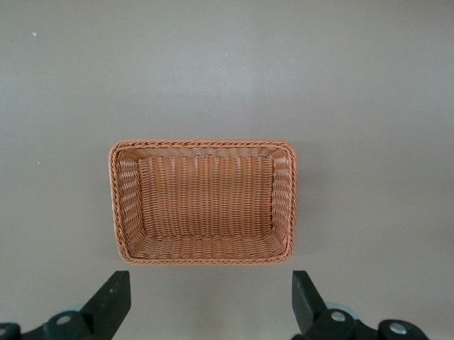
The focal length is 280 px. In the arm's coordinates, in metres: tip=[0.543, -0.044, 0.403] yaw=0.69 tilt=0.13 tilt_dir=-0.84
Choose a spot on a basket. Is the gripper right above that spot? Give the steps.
Basket: at (121, 205)
Going straight down, the gripper lands at: (222, 161)
Gap right in the picture ≈ -0.194 m
Gap up in the picture ≈ -0.073 m
Picture right, in the arm's axes = (cos(yaw), sin(yaw)) = (cos(0.69), sin(0.69)) = (0.771, 0.637)
Picture up, in the arm's axes = (-sin(yaw), cos(yaw)) = (-0.637, 0.771)
Move = gap right × picture right + gap up × picture up = -0.194 × (0.771, 0.637) + (-0.073) × (-0.637, 0.771) = (-0.103, -0.180) m
Target = tip + move = (0.543, -0.044) + (-0.103, -0.180) = (0.440, -0.224) m
Length of the move = √((-0.103)² + (-0.180)²) = 0.207 m
Lined up (within 0.02 m)? 0.207 ≥ 0.02, so no
